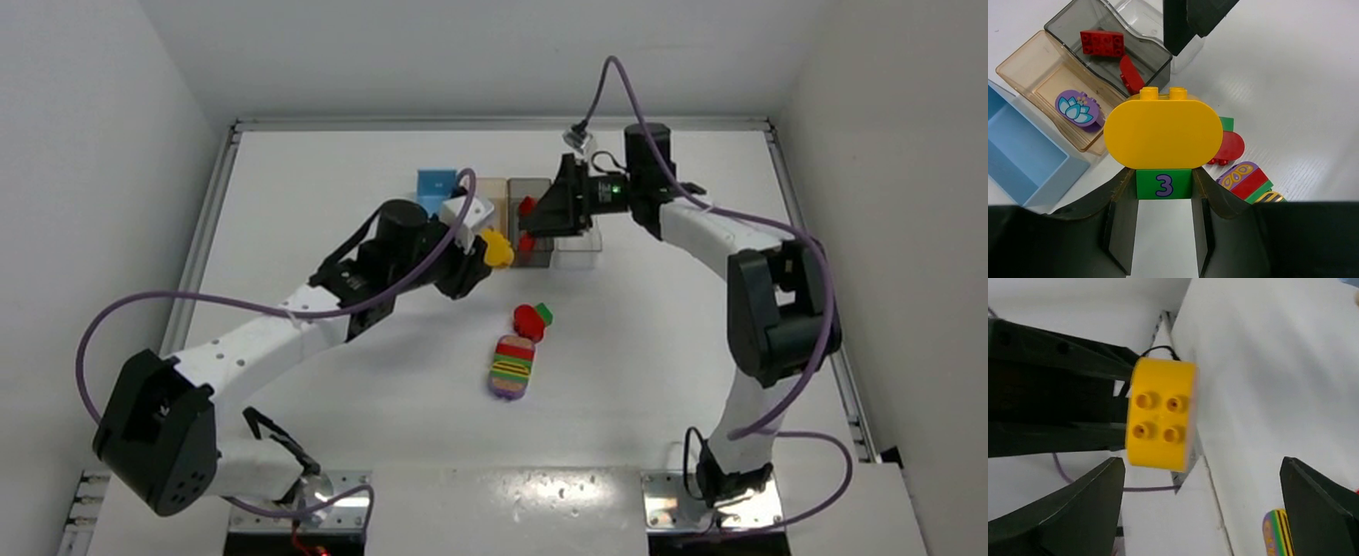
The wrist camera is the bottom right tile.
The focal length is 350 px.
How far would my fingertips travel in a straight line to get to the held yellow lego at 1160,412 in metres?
about 0.041 metres
